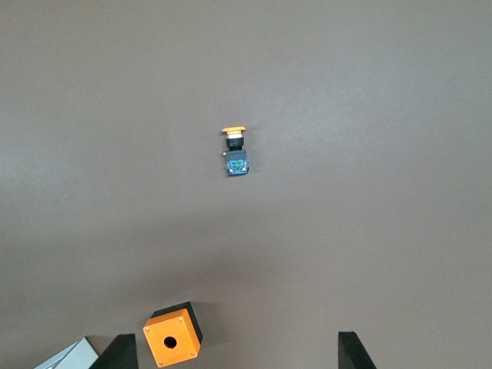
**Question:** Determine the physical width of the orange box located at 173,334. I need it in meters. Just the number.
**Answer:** 0.081

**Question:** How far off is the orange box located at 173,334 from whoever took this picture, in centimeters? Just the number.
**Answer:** 57.1

